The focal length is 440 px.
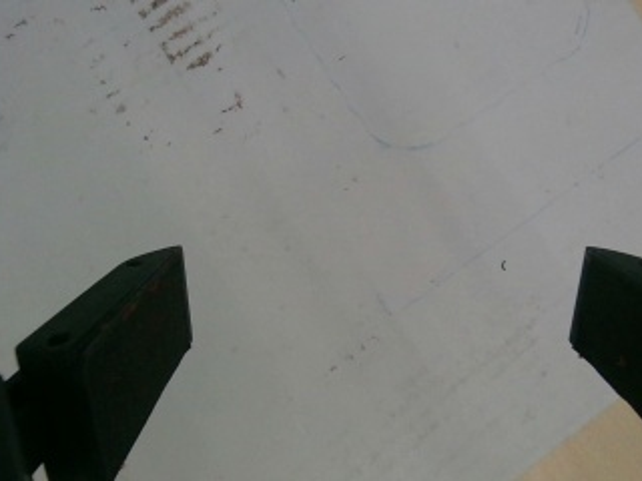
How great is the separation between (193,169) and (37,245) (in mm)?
96

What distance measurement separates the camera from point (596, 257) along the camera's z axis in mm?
87

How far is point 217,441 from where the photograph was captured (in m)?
0.246

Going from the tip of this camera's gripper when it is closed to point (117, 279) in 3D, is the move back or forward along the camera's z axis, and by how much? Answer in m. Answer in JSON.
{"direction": "back", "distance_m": 0.031}

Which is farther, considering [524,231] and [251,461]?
[524,231]

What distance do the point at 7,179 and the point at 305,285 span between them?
179 millimetres

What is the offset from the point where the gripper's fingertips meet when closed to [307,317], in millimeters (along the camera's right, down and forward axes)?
(-21, 37, 142)

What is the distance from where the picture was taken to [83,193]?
0.828ft

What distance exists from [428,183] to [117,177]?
0.601 feet

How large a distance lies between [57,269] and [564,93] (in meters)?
0.327

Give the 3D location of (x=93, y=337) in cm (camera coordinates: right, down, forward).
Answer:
(-3.3, 1.4, 6.4)

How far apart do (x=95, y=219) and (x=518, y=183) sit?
0.254 m

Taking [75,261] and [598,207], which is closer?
[75,261]

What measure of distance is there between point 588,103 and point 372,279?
185mm

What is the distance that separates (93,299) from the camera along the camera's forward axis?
0.074 metres

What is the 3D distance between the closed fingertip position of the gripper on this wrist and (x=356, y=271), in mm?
147

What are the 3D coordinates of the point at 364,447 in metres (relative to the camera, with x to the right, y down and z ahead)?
(0.025, 0.120, 0.250)

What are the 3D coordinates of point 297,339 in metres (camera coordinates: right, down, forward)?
(-0.013, 0.058, 0.253)

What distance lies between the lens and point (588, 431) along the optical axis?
259mm

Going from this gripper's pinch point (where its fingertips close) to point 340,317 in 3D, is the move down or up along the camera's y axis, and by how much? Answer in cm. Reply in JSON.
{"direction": "down", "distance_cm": 3.7}

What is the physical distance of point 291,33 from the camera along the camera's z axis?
268 millimetres

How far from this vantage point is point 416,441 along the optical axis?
0.828 feet

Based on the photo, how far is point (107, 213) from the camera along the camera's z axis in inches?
9.93

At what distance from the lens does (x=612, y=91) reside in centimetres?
27.9
